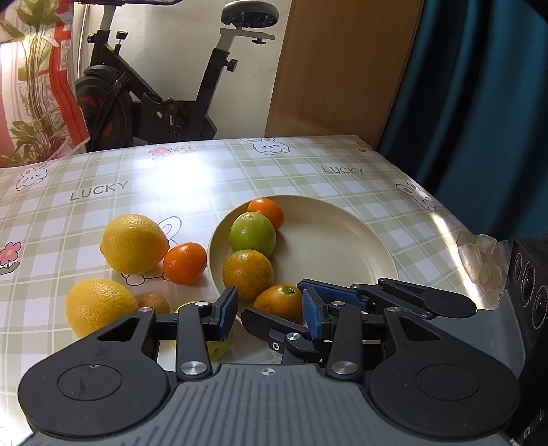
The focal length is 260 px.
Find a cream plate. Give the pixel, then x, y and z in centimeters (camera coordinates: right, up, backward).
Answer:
(342,240), at (9.0, -1.0, -30.1)

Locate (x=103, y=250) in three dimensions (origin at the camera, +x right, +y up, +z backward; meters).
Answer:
(-0.151, -0.018, -0.200)

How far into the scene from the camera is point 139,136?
1.055 m

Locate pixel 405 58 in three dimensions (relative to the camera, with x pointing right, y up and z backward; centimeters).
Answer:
(34.7, 43.9, -47.0)

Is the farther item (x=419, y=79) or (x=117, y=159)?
(x=419, y=79)

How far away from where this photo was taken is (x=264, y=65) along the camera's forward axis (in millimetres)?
1095

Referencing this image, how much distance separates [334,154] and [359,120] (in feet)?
0.701

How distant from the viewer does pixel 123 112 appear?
0.917 meters

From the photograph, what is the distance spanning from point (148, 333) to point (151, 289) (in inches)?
6.26

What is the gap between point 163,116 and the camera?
2.543 feet

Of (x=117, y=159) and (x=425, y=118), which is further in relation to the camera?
(x=425, y=118)

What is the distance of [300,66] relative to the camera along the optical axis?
53.9 centimetres

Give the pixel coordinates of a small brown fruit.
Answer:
(153, 303)

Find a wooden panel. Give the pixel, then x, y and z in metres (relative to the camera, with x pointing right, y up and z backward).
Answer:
(342, 69), at (0.186, 0.405, -0.528)

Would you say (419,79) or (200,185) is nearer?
(200,185)

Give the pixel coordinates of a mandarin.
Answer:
[265,212]

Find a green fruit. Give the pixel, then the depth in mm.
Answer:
[253, 235], 235 mm

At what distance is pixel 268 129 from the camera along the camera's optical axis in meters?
0.676

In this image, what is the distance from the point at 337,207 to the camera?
0.311 m

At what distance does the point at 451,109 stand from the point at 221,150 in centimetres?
51.8

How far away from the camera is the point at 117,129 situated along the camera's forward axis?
976mm

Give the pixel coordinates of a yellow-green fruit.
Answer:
(212, 343)

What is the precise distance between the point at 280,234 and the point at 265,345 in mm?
134
